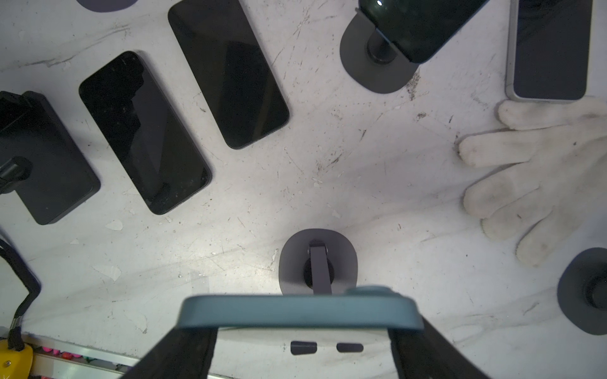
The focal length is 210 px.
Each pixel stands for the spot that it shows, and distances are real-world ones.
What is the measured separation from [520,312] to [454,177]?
153mm

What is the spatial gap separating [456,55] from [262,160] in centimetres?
22.8

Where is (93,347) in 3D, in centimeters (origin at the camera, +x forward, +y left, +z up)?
(22.8, 22.1, -16.3)

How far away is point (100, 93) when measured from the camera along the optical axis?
0.21 m

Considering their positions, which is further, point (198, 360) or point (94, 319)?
point (94, 319)

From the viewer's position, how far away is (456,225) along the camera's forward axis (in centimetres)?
22.5

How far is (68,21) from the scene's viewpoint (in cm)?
22.0

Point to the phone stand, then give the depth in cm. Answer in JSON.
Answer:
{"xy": [316, 262], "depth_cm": 19.7}

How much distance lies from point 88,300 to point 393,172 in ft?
1.14

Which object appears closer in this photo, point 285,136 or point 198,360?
point 198,360

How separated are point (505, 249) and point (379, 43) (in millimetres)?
240

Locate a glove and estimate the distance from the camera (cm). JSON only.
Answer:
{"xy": [531, 177], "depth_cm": 21.9}

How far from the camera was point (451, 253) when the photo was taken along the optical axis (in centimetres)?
22.5

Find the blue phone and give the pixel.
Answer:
(296,311)

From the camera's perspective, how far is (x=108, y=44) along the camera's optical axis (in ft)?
0.72

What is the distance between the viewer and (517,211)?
22.1 cm

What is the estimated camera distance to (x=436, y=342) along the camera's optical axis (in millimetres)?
65

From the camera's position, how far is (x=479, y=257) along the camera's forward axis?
22.5 cm

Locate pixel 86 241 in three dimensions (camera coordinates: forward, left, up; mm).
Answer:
(225, 225, -55)

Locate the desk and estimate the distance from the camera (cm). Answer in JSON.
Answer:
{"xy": [361, 183], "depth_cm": 22.4}
